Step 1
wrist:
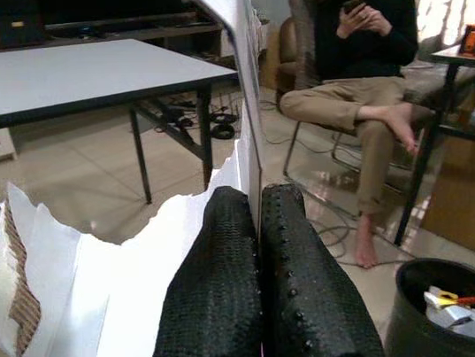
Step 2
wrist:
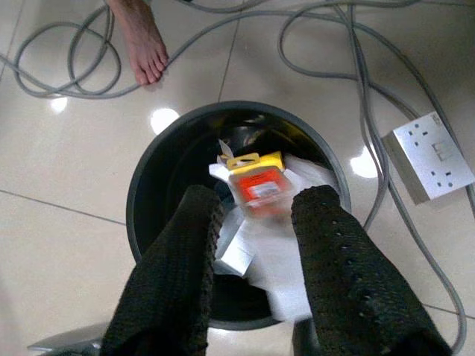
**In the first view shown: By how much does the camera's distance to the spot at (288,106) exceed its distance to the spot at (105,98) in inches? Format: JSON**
{"answer_in": 23.3}

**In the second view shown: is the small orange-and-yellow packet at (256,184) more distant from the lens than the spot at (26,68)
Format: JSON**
{"answer": false}

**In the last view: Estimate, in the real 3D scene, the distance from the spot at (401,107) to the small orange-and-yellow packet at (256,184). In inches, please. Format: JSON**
{"answer_in": 13.5}

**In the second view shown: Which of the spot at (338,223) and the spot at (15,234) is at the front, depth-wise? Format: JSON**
{"answer": "spot at (338,223)"}

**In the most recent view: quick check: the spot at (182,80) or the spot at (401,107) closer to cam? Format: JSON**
{"answer": "spot at (401,107)"}

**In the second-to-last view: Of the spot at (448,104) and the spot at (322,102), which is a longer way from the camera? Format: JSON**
{"answer": "spot at (322,102)"}

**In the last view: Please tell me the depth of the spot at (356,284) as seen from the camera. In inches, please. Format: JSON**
{"answer_in": 2.4}

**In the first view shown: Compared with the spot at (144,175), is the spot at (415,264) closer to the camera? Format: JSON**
{"answer": true}

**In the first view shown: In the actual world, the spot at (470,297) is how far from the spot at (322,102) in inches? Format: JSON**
{"answer_in": 28.5}

